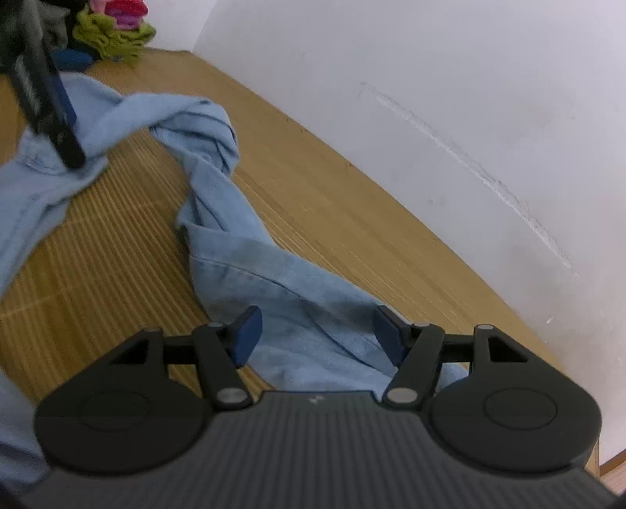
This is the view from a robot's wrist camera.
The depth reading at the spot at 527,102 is three hundred fifty-one millimetres.
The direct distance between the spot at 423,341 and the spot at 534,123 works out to five hundred fifteen millimetres.
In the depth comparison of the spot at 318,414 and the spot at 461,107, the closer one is the spot at 318,414.
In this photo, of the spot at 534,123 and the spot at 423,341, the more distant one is the spot at 534,123.
